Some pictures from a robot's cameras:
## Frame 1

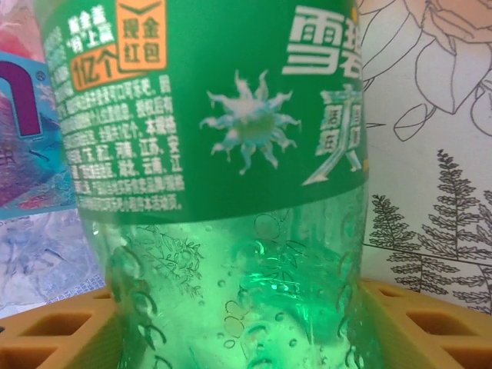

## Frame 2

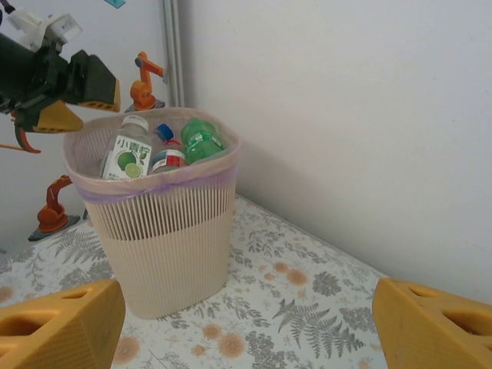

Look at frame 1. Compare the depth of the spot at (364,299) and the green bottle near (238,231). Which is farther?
The spot at (364,299).
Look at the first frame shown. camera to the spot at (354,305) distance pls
0.074m.
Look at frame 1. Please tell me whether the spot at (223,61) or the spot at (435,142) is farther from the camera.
The spot at (435,142).
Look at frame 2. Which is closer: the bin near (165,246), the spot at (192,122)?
The bin near (165,246).
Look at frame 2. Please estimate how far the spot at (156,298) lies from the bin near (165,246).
0.118m.
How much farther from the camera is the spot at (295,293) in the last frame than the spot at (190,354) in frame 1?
0.530m.
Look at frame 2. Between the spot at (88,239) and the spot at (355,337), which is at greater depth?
The spot at (88,239).
